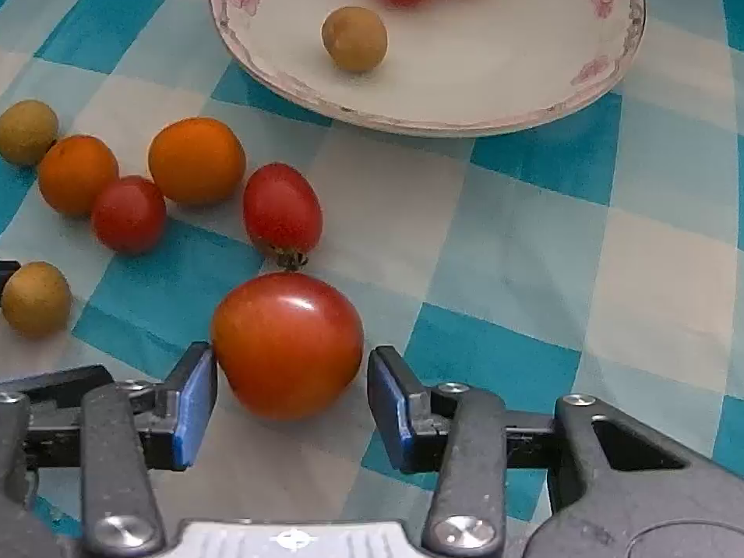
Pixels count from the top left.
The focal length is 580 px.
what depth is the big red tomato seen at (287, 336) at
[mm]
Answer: 133 mm
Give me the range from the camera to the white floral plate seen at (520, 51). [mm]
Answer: 219 mm
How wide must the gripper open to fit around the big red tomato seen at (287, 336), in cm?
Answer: 3.5 cm
